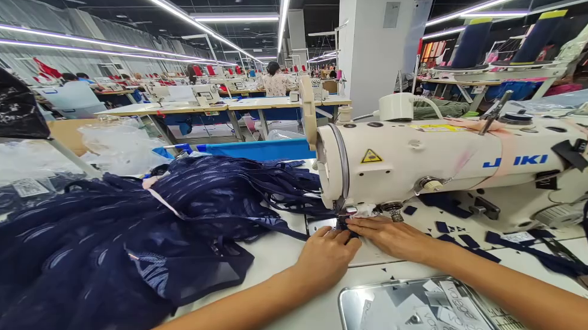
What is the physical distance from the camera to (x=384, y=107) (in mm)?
235

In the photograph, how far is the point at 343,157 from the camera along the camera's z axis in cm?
17.7

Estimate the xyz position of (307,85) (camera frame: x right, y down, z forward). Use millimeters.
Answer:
(16, -117, 219)

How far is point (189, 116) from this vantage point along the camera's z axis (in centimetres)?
207.6

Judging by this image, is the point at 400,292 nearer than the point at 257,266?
Yes

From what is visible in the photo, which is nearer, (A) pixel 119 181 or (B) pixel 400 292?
(B) pixel 400 292

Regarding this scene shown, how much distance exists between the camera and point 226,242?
33.7cm

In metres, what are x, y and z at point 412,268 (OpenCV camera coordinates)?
(0.172, 0.200, 0.249)

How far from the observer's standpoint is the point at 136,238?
0.261m

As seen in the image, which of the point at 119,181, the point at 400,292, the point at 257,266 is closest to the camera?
the point at 400,292

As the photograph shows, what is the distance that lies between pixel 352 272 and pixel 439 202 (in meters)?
0.267

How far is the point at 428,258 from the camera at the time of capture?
0.225m

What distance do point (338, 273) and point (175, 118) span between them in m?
2.317

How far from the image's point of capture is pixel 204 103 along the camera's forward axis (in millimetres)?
1903

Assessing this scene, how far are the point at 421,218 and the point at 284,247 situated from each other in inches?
10.52

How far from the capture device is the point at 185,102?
2.131 m

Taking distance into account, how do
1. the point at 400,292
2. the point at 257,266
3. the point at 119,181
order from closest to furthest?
the point at 400,292, the point at 257,266, the point at 119,181

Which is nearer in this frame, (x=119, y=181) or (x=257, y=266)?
(x=257, y=266)

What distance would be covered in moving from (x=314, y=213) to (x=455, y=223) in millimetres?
264

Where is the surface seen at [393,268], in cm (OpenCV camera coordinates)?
(14.6, 20.1, 25.3)

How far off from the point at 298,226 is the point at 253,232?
0.265ft

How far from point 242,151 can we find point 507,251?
0.839m

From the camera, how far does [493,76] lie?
41.3cm
